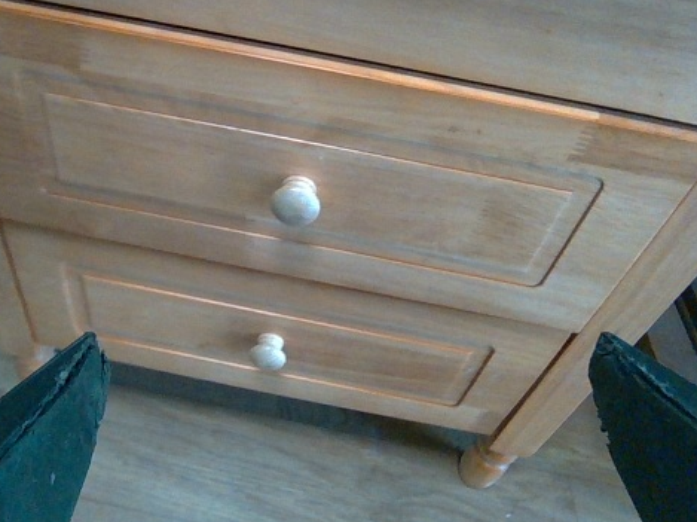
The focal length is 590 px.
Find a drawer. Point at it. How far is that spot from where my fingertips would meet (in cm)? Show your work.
Where the fingertips would meet: pixel (334, 348), depth: about 10.0 cm
Drawer: pixel (183, 316), depth: about 40.2 cm
Ahead = object depth - fingertip depth = 40.2 - 10.0 = 30.2 cm
Right of the fingertips: about -7.8 cm
Down from the fingertips: about 4.6 cm
Total distance = sqrt(ahead^2 + right^2 + down^2) = sqrt(30.2^2 + (-7.8)^2 + 4.6^2) = 31.5 cm
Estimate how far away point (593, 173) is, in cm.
27.7
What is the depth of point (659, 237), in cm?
30.3
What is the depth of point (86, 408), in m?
0.090
